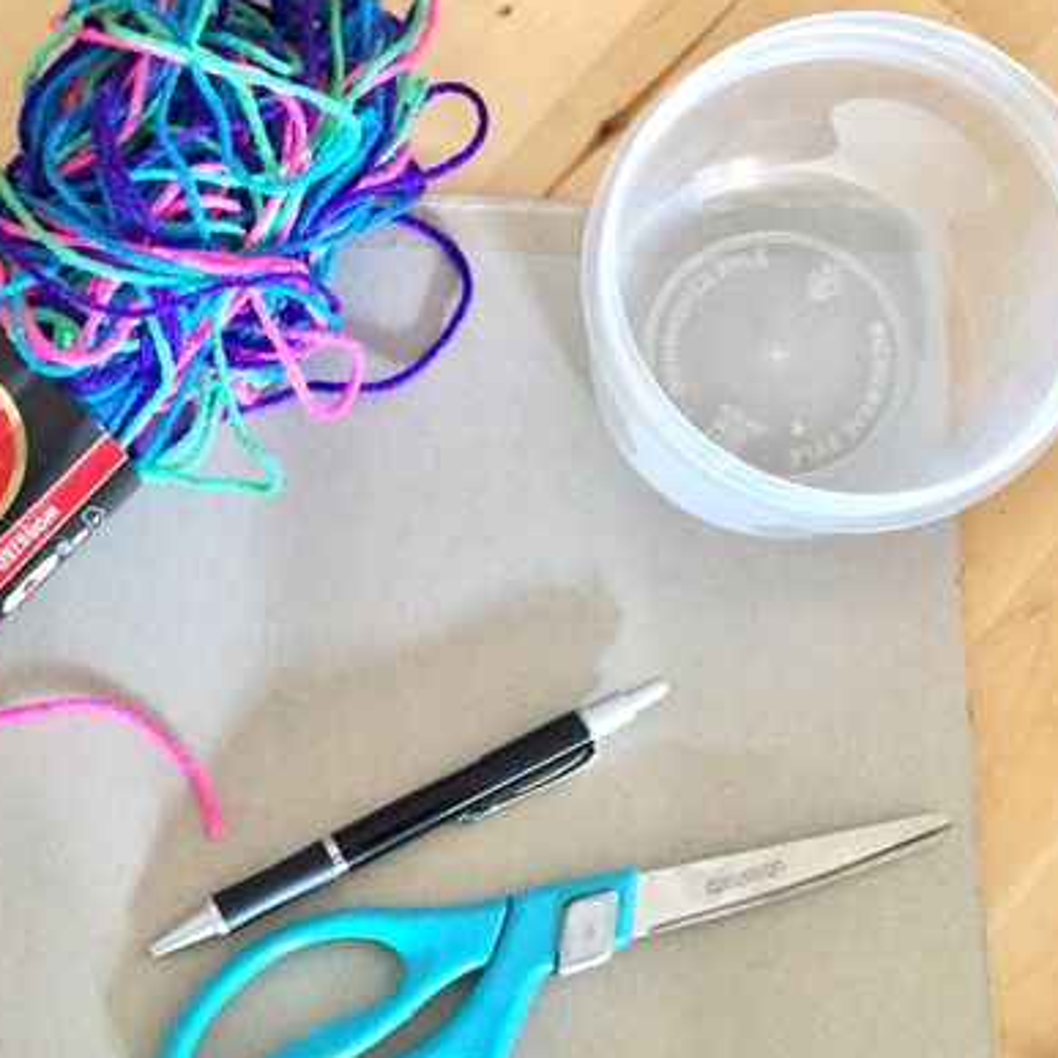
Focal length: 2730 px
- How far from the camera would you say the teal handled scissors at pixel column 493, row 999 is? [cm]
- 63.2 cm, roughly.
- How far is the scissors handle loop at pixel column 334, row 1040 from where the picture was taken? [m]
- The scissors handle loop at pixel column 334, row 1040 sits about 0.630 m away.
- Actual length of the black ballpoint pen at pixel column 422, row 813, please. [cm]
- Looks like 13.7 cm.
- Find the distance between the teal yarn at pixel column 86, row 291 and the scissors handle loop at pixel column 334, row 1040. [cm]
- The distance is about 18.1 cm.
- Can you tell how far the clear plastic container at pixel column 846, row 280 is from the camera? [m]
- Roughly 0.685 m from the viewpoint.
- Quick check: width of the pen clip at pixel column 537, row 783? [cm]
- 0.6 cm or so.
